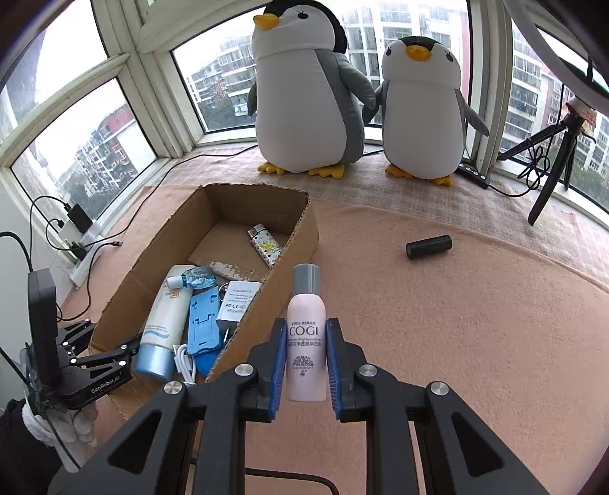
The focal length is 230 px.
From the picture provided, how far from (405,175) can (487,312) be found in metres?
0.222

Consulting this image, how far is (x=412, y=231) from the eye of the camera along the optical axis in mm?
249

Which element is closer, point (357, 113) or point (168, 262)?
point (168, 262)

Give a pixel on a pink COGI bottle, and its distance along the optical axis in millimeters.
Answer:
(306, 316), 109 millimeters

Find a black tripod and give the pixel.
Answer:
(555,168)

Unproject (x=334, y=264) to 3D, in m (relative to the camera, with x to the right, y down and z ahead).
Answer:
(0.030, 0.000, 0.244)

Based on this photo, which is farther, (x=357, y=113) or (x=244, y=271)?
(x=357, y=113)

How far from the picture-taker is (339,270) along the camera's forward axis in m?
0.238

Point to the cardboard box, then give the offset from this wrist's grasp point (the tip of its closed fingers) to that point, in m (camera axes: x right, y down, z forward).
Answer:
(301, 236), offset (-0.005, -0.061, 0.073)

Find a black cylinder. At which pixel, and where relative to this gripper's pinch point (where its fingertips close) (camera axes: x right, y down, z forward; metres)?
(428, 246), offset (0.126, -0.055, 0.090)

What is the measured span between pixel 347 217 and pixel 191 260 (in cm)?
20.5

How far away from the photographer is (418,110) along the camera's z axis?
0.221 meters

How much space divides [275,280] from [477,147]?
379 millimetres

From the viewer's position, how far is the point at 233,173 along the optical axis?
0.409 meters

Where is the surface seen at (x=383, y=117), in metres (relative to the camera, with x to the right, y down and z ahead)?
(0.108, -0.203, 0.265)

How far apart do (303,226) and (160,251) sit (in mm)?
180

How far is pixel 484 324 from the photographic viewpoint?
0.560 ft

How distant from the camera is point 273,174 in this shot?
37.2 cm

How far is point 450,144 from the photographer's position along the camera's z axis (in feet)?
0.770

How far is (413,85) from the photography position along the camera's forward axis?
199 millimetres

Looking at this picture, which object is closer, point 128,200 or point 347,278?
point 347,278
